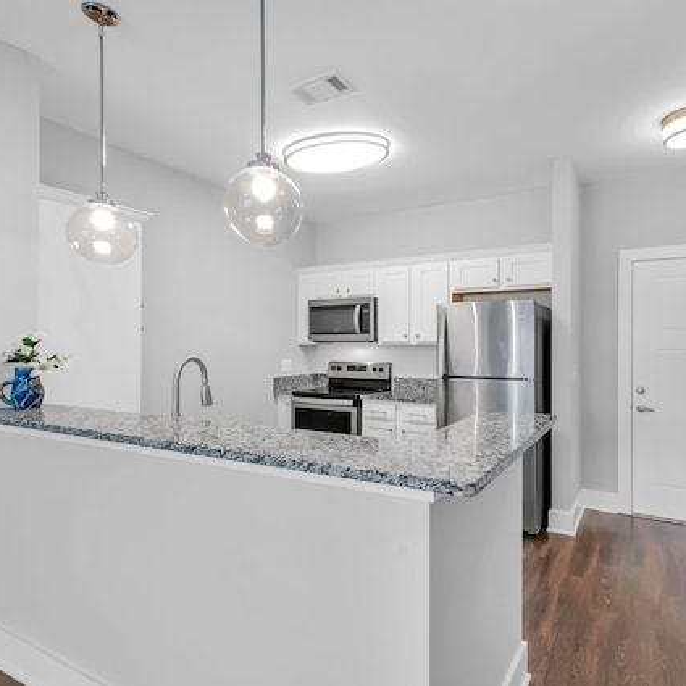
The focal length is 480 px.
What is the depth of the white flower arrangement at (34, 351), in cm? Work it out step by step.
Edges: (3, 351), (66, 366)
True size ~ 28.6 cm
Size in the image = sqrt((66 - 3)**2 + (366 - 351)**2) = 65 px
Distance = focal length * true size / size in the image = 480 * 28.6 / 65 = 211.2 cm
